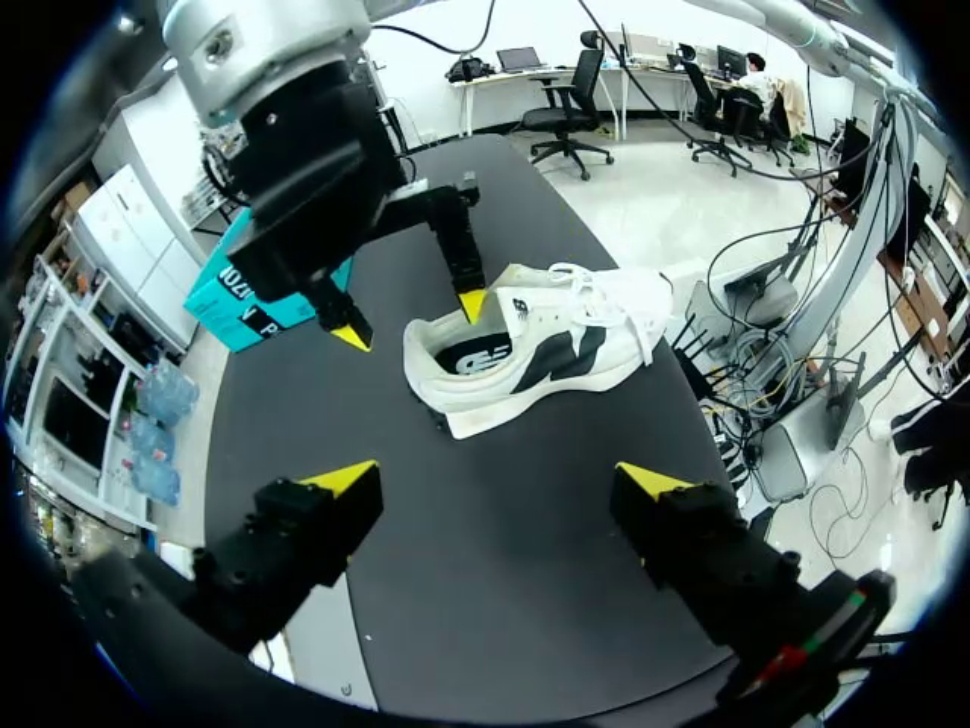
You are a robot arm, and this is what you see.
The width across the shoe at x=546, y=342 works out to 5.1in.
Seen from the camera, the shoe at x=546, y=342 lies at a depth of 10.2in.
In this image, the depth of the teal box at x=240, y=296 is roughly 15.0in.
